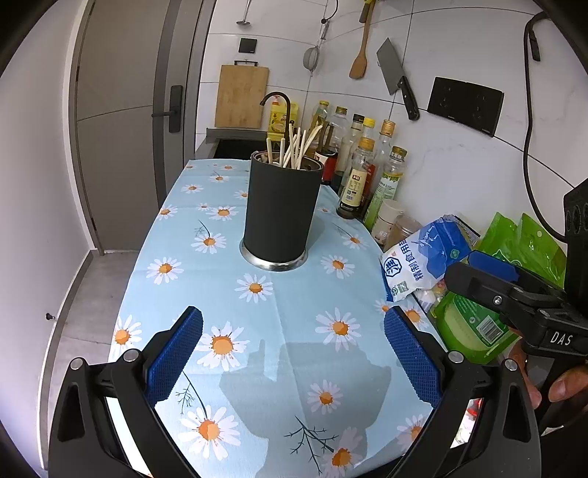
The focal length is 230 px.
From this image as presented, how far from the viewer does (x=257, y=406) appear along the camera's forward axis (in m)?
0.191

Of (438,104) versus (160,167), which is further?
(160,167)

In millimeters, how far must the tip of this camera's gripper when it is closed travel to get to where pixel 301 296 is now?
202

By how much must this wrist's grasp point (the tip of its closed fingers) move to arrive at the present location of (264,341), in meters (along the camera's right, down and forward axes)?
(-0.038, 0.081, 0.128)

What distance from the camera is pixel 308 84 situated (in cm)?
104.1

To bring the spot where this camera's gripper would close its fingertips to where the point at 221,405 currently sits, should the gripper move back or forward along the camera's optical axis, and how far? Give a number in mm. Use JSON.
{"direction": "forward", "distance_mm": 53}

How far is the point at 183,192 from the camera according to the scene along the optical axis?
525 millimetres

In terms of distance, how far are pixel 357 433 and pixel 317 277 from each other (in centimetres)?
24.6

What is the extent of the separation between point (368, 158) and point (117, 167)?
4.746 feet

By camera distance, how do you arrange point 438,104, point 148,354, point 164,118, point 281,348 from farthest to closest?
1. point 164,118
2. point 438,104
3. point 281,348
4. point 148,354

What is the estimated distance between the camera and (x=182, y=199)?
494mm

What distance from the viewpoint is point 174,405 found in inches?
6.62

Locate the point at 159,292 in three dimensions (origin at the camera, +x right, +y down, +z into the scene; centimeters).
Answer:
(-19.5, 6.7, 27.8)

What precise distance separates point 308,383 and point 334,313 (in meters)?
0.115

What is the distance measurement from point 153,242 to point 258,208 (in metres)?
0.216

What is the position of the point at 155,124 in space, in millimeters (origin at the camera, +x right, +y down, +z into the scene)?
(-800, -696, 981)

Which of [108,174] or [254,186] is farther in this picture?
[108,174]

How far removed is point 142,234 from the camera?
1.394 metres

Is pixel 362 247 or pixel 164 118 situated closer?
pixel 362 247

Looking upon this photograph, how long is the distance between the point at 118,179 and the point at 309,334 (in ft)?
4.985

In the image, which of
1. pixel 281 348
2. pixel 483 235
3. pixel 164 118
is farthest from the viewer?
pixel 164 118

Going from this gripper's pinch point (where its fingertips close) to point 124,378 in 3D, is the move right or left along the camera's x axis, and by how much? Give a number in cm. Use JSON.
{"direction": "left", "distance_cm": 5.8}

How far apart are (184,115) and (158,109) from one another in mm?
170

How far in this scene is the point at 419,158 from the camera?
1.362ft

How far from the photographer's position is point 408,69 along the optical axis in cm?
38.1

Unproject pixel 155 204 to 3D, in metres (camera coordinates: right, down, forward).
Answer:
(-0.933, -0.274, 1.293)

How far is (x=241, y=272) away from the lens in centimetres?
34.5
